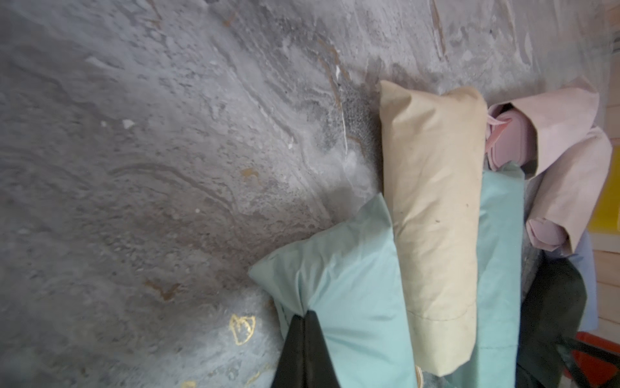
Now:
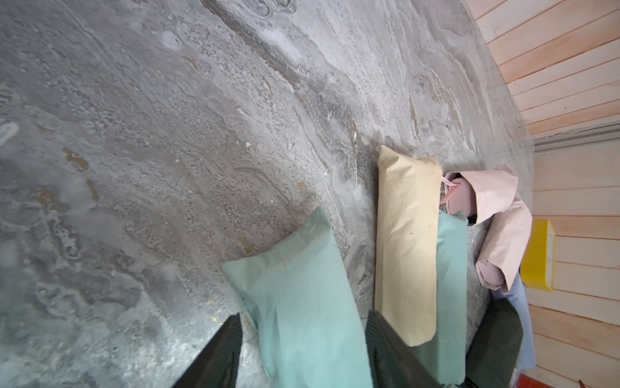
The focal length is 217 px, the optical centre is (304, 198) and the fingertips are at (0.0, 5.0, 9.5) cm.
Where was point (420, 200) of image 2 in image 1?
[451, 167]
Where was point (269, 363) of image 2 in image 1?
out of view
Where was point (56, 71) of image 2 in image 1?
out of view
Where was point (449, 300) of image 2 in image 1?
[495, 295]
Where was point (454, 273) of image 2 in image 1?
[503, 256]
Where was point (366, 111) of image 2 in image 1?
[354, 25]
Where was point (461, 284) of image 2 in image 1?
[514, 269]
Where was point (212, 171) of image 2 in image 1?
[61, 187]
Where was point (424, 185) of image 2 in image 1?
[458, 140]
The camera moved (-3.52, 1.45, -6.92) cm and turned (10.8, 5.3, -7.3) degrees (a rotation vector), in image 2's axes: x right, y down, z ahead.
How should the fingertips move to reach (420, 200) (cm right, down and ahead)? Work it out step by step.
Same point in image 1: (451, 167)
Lens distortion: small
With the camera's turn undone = (451, 167) rotated by (-10.8, -5.3, 7.3) degrees = (423, 225)
Parallax in y = 225 - 200 = 25 px
Pixels from centre = 225 - 198 = 27 px
Depth = (focal length * move down - pixels from centre * move ahead) / parallax = (217 * 1.45 - 27 * (-6.92)) / 25 = (314.65 - (-186.84)) / 25 = 501.49 / 25 = 20.1 cm
Right of the camera = (x - centre x) * depth / focal length = (420 - 304) * 20.1 / 217 = 10.7 cm
Down from the camera = (y - centre y) * depth / focal length = (200 - 198) * 20.1 / 217 = 0.2 cm
From the fingertips = (right, down, depth) - fingertips = (10.7, 0.2, 20.1) - (0.0, 5.0, 9.5) = (10.7, -4.8, 10.6) cm
Between the fingers? no
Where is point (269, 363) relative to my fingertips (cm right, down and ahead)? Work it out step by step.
Same point in image 1: out of view, so can't triangulate
Estimated depth ≈ 13.5 cm
Right of the camera ≈ -2.2 cm
Down from the camera ≈ 9.6 cm
From the fingertips = (right, down, depth) - fingertips = (-2.2, 9.6, 13.5) - (0.0, 5.0, 9.5) = (-2.2, 4.6, 4.0) cm
Between the fingers? no
